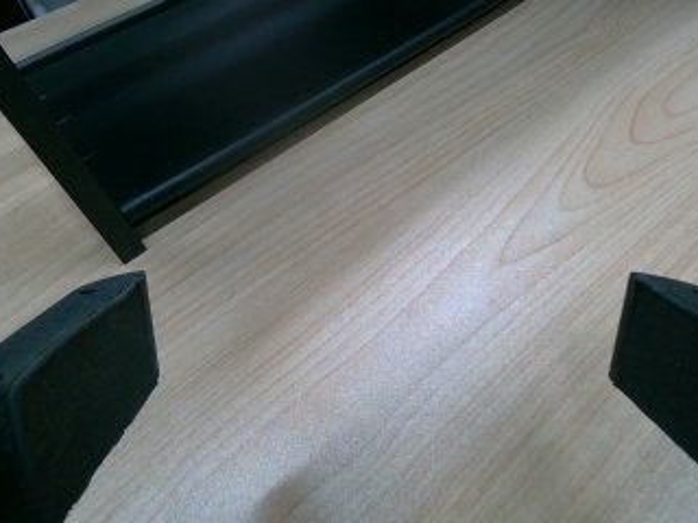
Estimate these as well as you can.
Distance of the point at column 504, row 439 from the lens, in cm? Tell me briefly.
Close to 15.3 cm.
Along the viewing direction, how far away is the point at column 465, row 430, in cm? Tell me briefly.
Roughly 15.5 cm.
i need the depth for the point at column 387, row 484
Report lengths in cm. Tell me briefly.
Maybe 14.7 cm.
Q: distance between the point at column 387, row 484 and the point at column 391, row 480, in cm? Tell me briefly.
~0.2 cm
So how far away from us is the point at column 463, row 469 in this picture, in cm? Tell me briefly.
14.8 cm from the camera.
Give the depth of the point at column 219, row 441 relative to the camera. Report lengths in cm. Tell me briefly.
16.4 cm.
